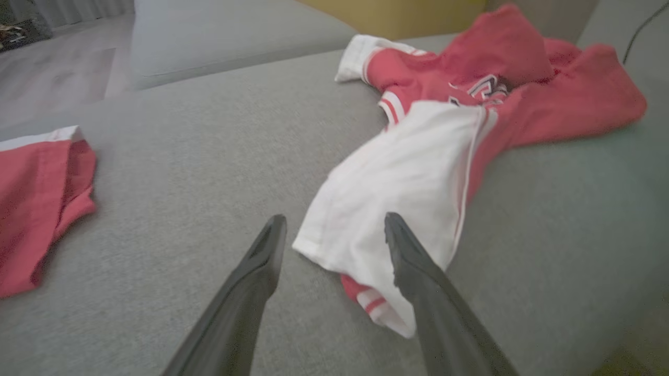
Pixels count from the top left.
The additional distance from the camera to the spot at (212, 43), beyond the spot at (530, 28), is 27.7 centimetres.
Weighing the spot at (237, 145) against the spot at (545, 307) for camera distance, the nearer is the spot at (545, 307).
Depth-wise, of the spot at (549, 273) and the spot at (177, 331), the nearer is the spot at (177, 331).
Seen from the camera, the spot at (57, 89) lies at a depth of 124.7 centimetres.
